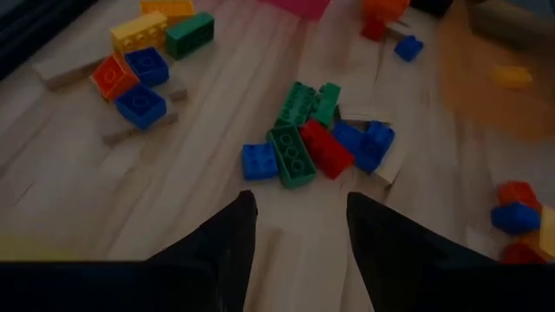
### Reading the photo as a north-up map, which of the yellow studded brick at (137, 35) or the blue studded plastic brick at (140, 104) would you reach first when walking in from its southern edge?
the blue studded plastic brick

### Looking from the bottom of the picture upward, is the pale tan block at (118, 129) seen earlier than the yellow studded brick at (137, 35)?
yes

